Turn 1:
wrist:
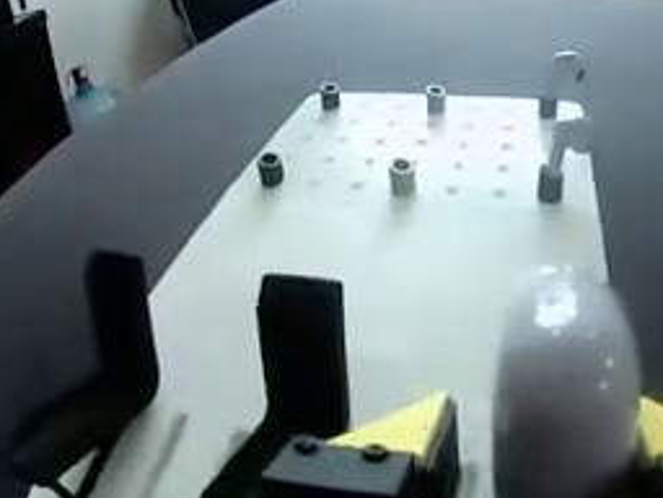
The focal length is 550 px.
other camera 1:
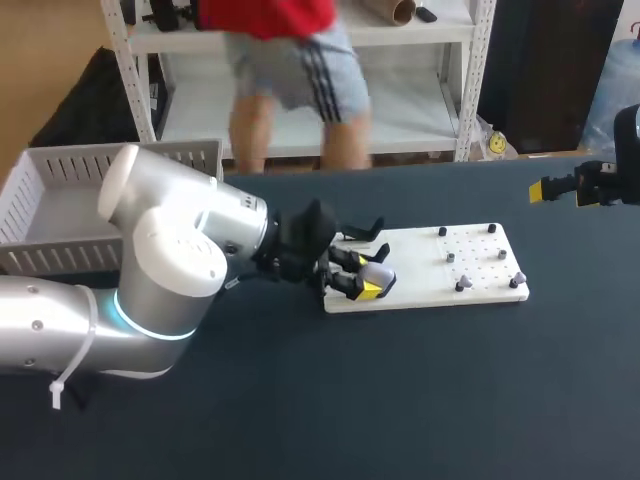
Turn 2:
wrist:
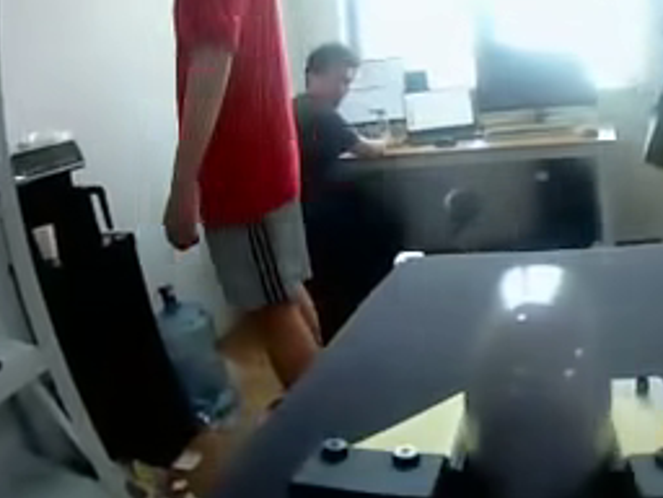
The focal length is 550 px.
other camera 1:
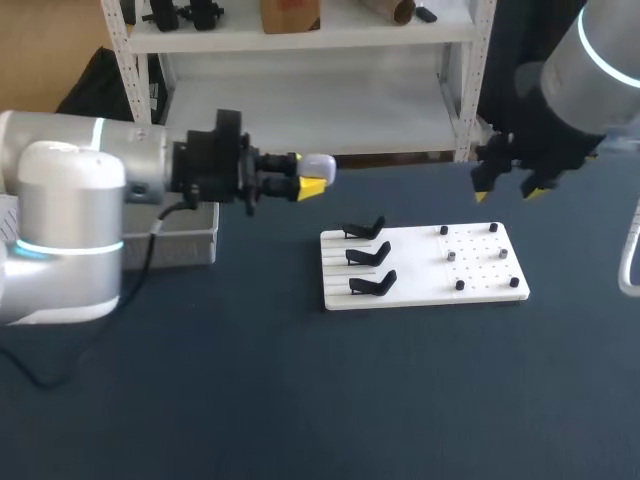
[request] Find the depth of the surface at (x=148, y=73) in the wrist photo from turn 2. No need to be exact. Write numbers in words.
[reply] Two hundred twenty centimetres
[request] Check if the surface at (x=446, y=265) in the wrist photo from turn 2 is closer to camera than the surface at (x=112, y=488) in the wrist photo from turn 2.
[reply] Yes
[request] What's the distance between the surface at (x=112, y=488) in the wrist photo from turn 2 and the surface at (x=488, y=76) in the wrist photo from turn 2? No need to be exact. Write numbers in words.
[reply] Two hundred twenty-six centimetres
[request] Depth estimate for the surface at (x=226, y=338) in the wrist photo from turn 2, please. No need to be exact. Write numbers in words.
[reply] Two hundred fifty-four centimetres
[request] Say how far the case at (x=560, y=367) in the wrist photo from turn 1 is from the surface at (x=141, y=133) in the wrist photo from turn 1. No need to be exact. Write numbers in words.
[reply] Thirty-one centimetres
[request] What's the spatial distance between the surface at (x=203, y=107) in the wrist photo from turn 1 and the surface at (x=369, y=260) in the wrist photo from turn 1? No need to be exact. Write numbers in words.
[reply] Twenty-one centimetres
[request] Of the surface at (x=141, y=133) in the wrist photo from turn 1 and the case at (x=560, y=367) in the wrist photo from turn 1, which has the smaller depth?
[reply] The case at (x=560, y=367) in the wrist photo from turn 1
